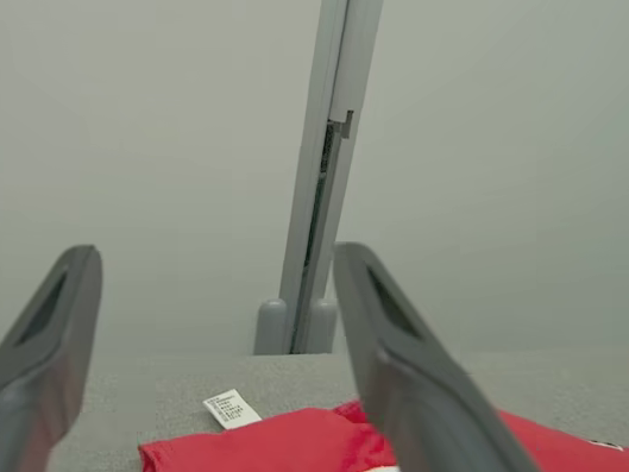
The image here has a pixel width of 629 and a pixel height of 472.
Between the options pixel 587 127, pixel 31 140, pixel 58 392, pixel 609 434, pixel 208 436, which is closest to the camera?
pixel 58 392

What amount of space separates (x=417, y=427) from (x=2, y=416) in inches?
2.02

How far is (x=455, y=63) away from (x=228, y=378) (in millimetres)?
494

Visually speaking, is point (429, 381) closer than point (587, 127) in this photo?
Yes

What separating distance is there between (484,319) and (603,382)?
1.376 ft

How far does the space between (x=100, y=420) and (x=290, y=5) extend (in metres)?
0.48

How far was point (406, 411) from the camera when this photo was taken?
8.1 cm

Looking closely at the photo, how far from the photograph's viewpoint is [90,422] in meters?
0.36

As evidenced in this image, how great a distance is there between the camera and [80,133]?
0.63m

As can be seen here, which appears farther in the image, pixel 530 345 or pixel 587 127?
pixel 530 345

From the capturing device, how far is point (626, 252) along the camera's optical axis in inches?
37.27

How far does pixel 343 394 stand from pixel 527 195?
525 millimetres

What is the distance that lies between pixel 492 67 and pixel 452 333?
391 mm

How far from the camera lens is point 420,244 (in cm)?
83.5

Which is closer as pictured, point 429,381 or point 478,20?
point 429,381

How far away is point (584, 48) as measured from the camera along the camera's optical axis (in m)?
0.77

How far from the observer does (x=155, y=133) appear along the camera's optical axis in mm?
657

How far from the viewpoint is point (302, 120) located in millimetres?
707

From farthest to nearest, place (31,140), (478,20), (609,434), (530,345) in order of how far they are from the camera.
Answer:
(530,345) > (478,20) > (31,140) > (609,434)

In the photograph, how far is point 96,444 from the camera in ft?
1.12

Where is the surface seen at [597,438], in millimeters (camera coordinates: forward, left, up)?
(426, -184, -132)

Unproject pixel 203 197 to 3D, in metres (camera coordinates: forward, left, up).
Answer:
(0.710, 0.135, 0.046)

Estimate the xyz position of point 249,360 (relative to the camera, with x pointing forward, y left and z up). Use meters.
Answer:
(0.457, 0.051, -0.095)
